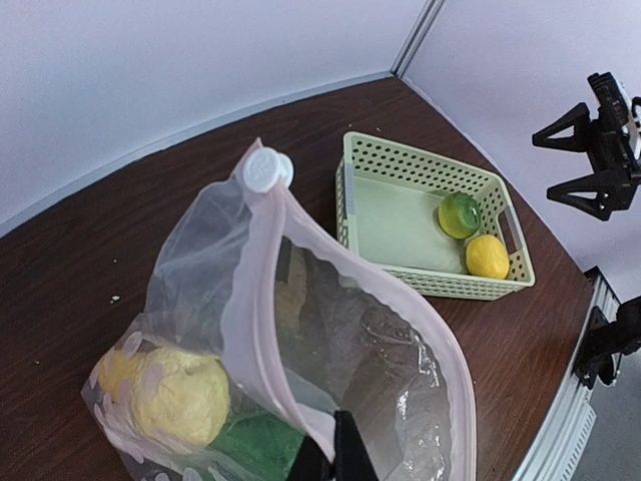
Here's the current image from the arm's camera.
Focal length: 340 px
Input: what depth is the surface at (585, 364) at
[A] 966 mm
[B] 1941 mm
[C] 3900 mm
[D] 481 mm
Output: D
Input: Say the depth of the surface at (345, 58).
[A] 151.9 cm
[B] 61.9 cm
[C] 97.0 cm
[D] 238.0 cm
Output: B
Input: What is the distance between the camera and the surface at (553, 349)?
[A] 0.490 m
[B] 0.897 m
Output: A
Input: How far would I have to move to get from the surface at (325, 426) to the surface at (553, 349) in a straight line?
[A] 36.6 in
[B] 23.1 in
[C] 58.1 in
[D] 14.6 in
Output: B
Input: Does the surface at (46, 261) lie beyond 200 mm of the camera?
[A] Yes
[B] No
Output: A
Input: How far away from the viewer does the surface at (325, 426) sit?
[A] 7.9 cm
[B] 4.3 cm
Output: A
